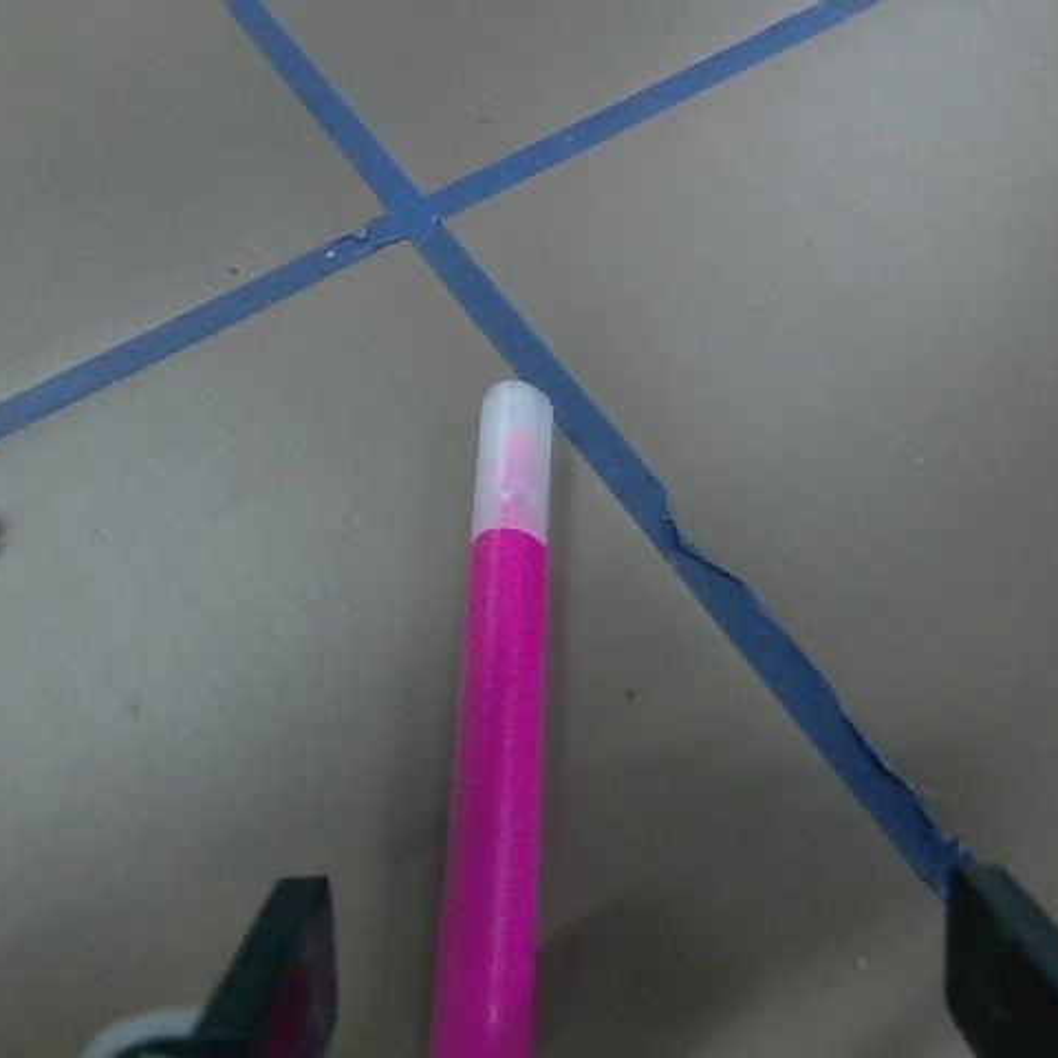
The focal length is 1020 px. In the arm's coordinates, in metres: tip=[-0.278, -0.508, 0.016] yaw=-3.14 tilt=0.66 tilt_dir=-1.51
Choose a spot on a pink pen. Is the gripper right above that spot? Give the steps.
Pink pen: pixel (481, 1019)
Going straight down, the gripper lands at: (634, 924)
Offset right in the picture ≈ -0.025 m
Offset up in the picture ≈ -0.015 m
Picture right, in the arm's axes = (cos(yaw), sin(yaw)) = (cos(-3.14), sin(-3.14)) = (-1.000, -0.002)
Picture up, in the arm's axes = (-sin(yaw), cos(yaw)) = (0.002, -1.000)
Move = offset right × picture right + offset up × picture up = -0.025 × (-1.000, -0.002) + (-0.015) × (0.002, -1.000) = (0.025, 0.015) m
New position = tip + move = (-0.278, -0.508) + (0.025, 0.015) = (-0.253, -0.493) m
Distance to move = √(0.025² + 0.015²) = 0.029 m
Lined up (within 0.02 m)? 0.029 ≥ 0.02, so no
